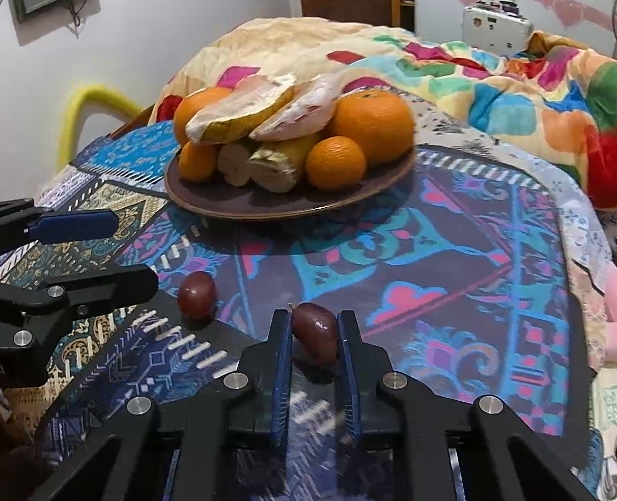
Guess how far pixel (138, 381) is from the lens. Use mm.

124 mm.

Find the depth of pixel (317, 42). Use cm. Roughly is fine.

69 cm.

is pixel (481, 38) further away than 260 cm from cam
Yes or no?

No.

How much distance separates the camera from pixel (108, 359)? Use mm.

133 mm.

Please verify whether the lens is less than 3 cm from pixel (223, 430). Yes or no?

No.

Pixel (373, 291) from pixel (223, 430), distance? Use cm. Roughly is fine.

11 cm.

